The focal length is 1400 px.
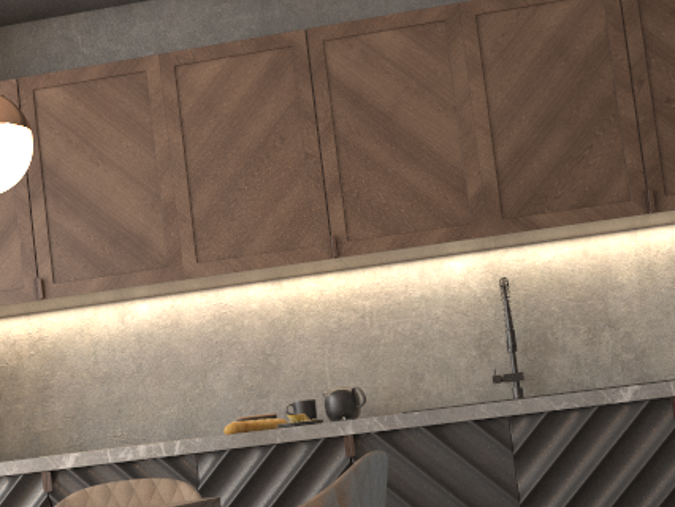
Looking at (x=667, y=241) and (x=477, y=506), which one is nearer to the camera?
(x=477, y=506)

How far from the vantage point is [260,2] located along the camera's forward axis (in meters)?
5.67

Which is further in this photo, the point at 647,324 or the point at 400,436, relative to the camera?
the point at 647,324

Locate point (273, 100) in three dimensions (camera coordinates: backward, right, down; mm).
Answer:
(-5257, -242, -566)

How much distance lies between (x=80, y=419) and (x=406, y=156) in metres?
1.68

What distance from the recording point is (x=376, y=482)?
2.84 meters

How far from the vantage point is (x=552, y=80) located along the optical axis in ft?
16.9

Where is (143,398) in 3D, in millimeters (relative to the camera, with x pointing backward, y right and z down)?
(-5521, -774, 578)

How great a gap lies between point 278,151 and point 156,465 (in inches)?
49.1

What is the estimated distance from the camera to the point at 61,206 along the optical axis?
5307 mm

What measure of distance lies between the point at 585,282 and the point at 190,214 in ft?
4.97

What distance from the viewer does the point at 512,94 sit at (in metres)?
5.15

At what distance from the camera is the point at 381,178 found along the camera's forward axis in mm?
5171

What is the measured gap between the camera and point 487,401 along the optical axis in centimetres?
536

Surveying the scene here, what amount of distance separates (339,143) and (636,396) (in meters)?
1.41

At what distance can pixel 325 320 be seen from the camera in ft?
18.0

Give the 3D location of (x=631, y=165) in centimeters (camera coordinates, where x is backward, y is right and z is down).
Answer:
(-506, 103, -31)

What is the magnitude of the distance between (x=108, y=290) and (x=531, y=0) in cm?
188

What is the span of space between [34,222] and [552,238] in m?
1.96

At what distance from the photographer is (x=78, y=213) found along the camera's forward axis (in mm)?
5294
